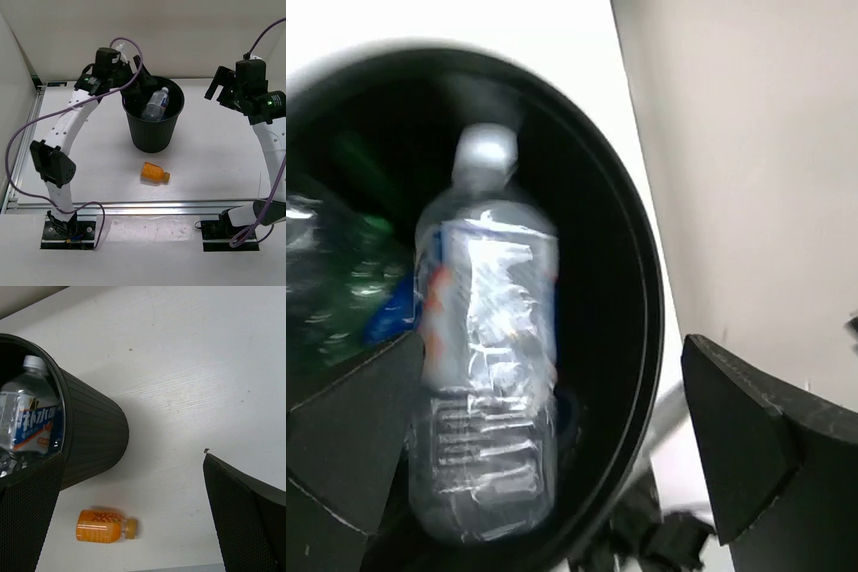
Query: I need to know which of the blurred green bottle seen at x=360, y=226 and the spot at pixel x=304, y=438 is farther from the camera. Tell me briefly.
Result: Probably the blurred green bottle seen at x=360, y=226.
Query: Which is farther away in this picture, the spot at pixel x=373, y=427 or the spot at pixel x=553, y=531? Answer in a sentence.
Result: The spot at pixel x=553, y=531 is more distant.
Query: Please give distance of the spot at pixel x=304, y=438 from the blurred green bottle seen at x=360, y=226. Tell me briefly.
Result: 24.0 centimeters
